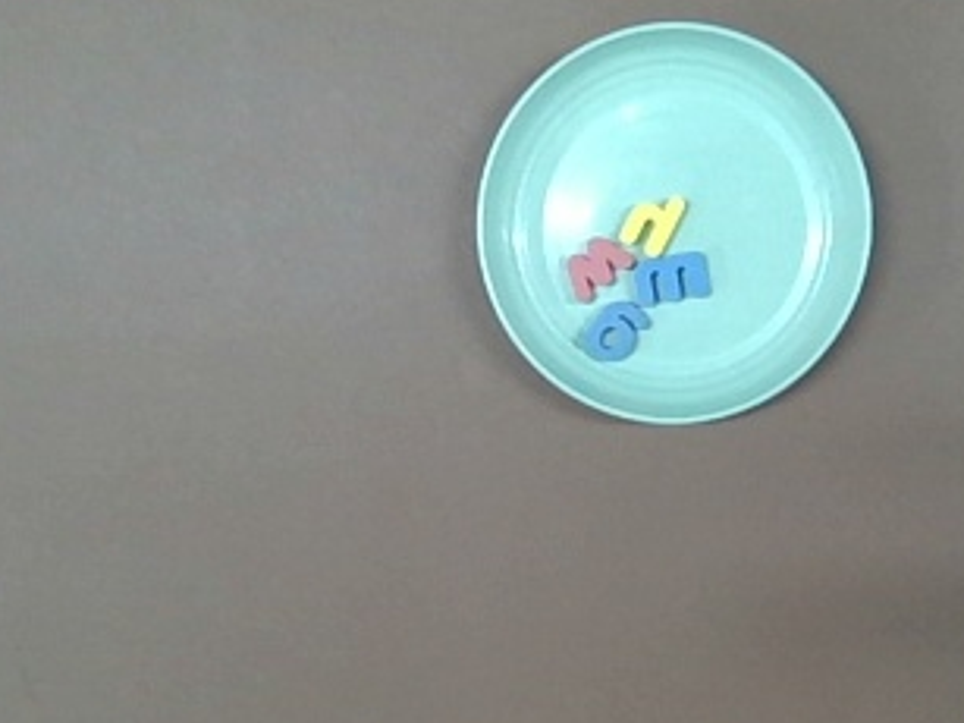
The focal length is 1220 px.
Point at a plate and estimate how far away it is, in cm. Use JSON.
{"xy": [676, 212], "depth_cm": 63.3}
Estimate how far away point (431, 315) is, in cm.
65.1
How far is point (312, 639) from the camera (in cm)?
67.9
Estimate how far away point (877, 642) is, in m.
0.67
